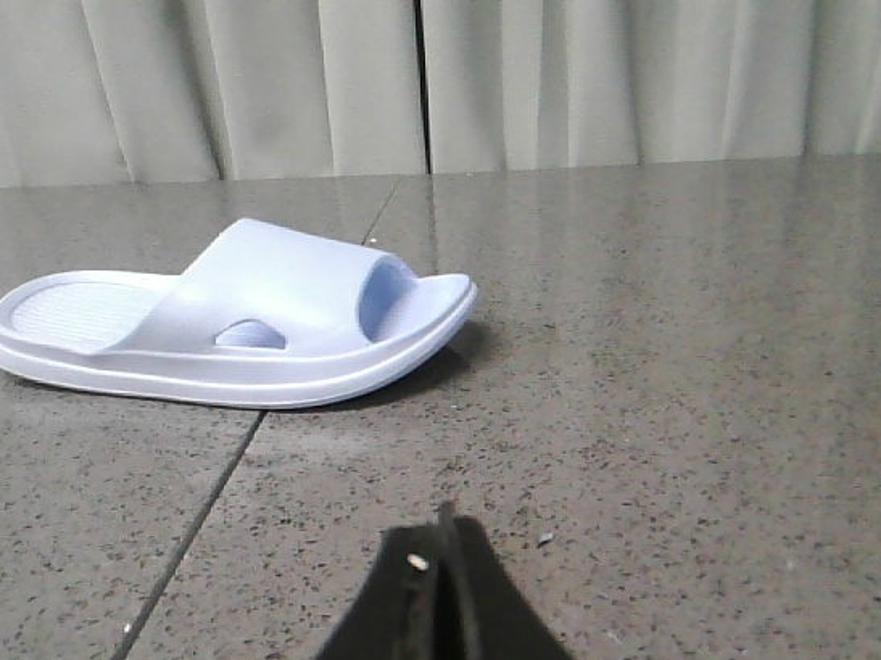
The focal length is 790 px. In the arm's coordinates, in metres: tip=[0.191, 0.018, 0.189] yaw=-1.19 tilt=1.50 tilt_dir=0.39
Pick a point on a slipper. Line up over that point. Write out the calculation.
Slipper: at (284, 317)
Where the gripper would land: below the image
Error right in the image: about -0.067 m
Error up in the image: about 0.227 m
Image right, in the arm's axes = (cos(yaw), sin(yaw)) = (cos(-1.19), sin(-1.19)) = (0.372, -0.928)
Image up, in the arm's axes = (-sin(yaw), cos(yaw)) = (0.928, 0.372)
Move = error right * image right + error up * image up = -0.067 * (0.372, -0.928) + 0.227 * (0.928, 0.372) = (0.186, 0.147) m
Target = tip + move = (0.191, 0.018) + (0.186, 0.147) = (0.377, 0.165) m
Length of the move = sqrt(0.186^2 + 0.147^2) = 0.237 m
Lined up already (within 0.02 m)? 0.237 >= 0.02, so no
